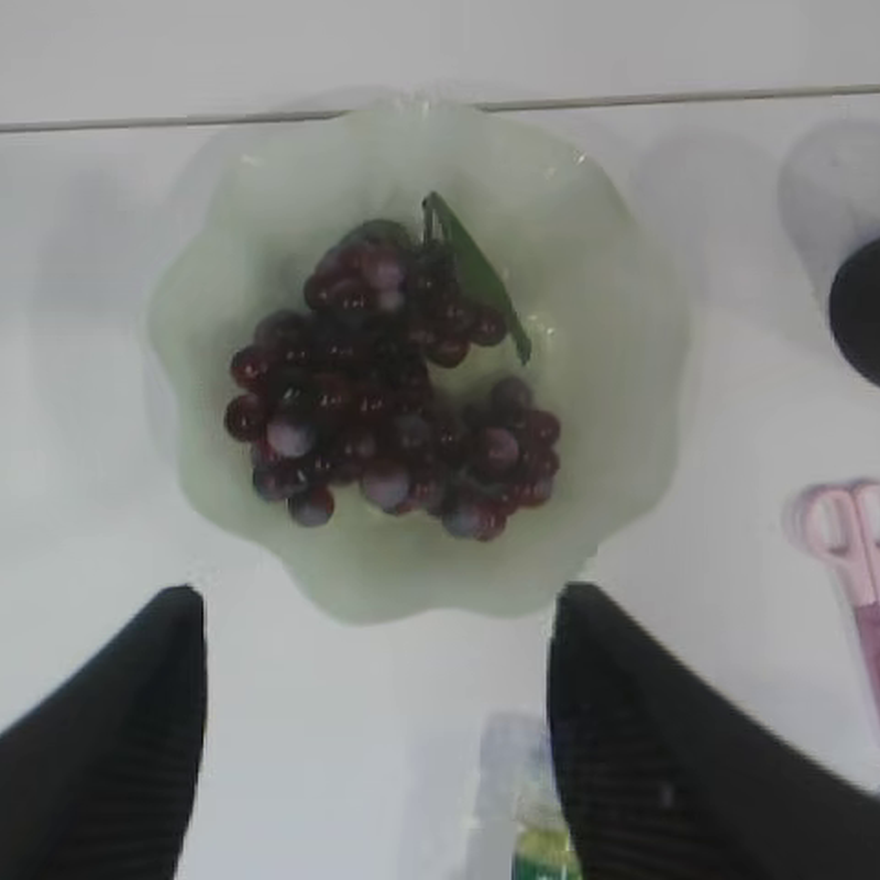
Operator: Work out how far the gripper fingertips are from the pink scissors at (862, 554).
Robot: 373 mm
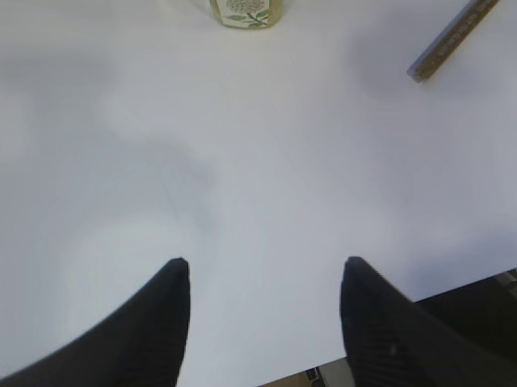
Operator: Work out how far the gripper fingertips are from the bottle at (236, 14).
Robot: 243 mm
